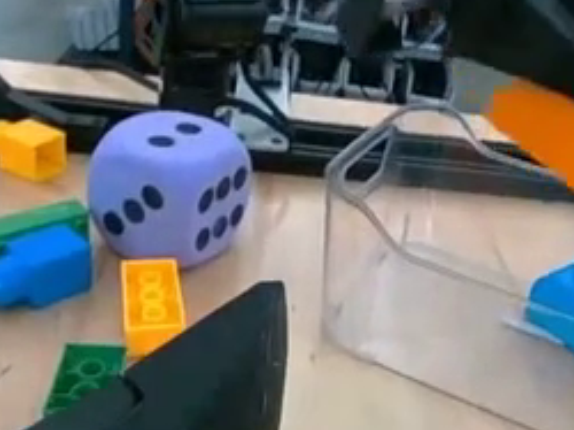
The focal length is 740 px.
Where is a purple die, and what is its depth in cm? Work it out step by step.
Pixel: (168, 164)
Endpoints: (88, 174), (247, 199)
Size in the image = √((247 − 88)² + (199 − 174)²) = 161 px
True size ≈ 10.2 cm
Depth = focal length × true size ÷ size in the image = 740 × 10.2 ÷ 161 = 46.9 cm
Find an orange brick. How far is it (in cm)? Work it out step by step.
Pixel: (152, 311)
Endpoints: (121, 309), (181, 307)
Size in the image = √((181 − 121)² + (309 − 307)²) = 60 px
True size ≈ 3.4 cm
Depth = focal length × true size ÷ size in the image = 740 × 3.4 ÷ 60 = 41.9 cm
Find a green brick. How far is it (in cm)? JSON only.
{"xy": [67, 212], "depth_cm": 46.4}
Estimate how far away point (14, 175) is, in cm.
55.4
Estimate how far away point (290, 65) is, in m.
2.218
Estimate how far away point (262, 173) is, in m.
0.625
